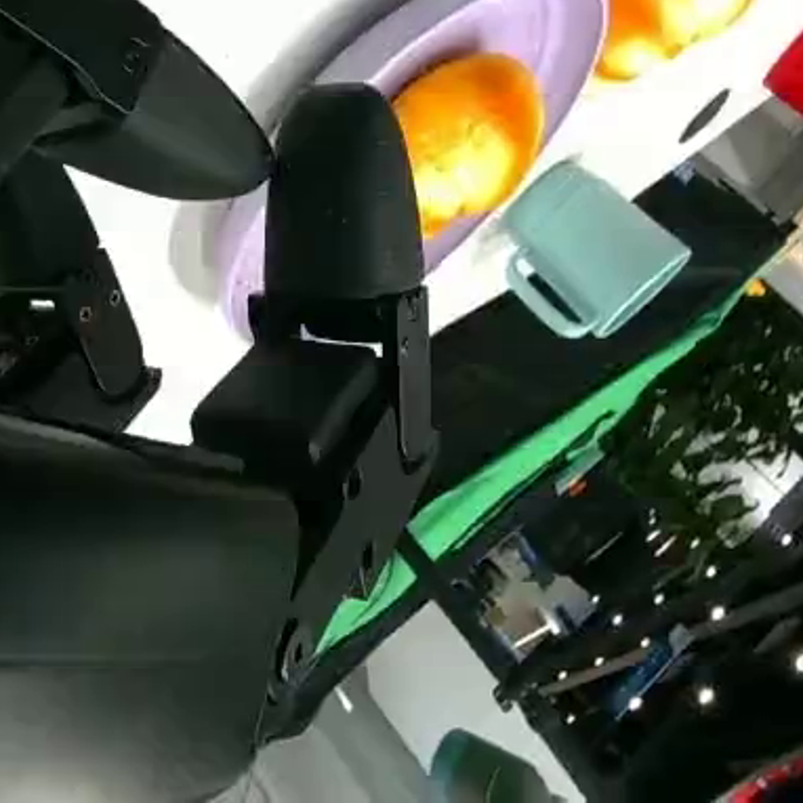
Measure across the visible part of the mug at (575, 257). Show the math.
Real size ≈ 9.1 cm
Endpoints: (527, 306), (631, 202)
Size in the image = √((631 − 527)² + (306 − 202)²) = 147 px
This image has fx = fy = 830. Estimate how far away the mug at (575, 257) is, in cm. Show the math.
Distance = focal length × real size ÷ size in the image = 830 × 9.1 ÷ 147 = 51.4 cm
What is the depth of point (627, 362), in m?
1.009
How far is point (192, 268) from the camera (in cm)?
31.5
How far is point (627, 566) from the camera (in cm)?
394.3
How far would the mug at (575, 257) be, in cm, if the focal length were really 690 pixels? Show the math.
Distance = focal length × real size ÷ size in the image = 690 × 9.1 ÷ 147 = 42.7 cm
